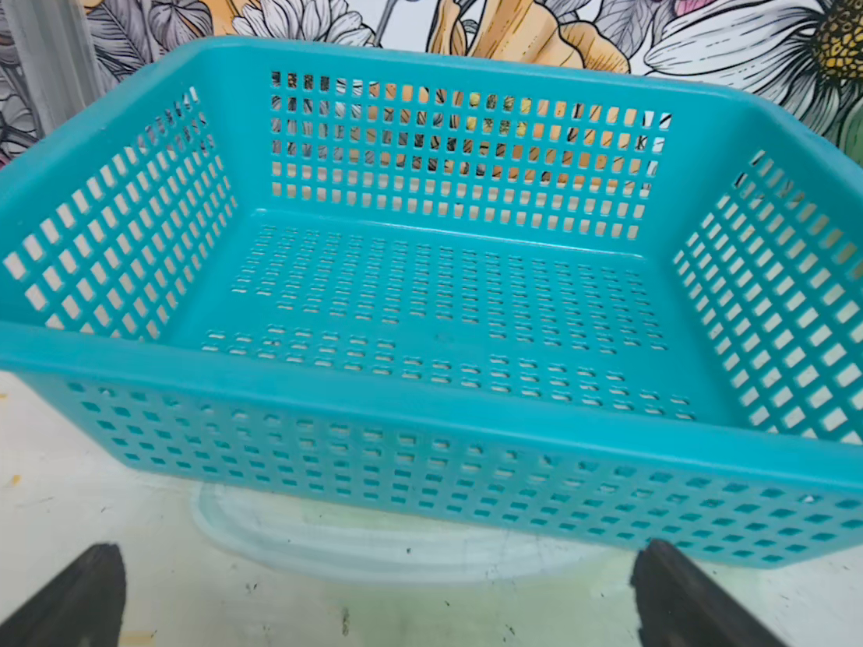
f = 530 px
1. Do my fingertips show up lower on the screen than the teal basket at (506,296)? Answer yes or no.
yes
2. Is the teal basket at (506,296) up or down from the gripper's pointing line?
down
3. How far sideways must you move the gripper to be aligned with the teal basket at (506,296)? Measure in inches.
right by 3.2
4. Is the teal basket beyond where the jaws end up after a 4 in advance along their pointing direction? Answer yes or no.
yes
